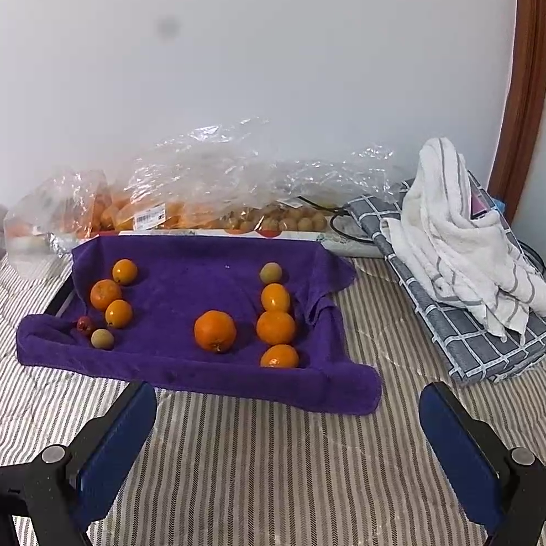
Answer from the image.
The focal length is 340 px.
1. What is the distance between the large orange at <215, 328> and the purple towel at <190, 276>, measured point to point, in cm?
13.2
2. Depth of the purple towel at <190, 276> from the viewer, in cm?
42.6
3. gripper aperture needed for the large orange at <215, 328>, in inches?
1.7
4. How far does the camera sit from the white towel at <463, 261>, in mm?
343
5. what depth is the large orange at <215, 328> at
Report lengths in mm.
320
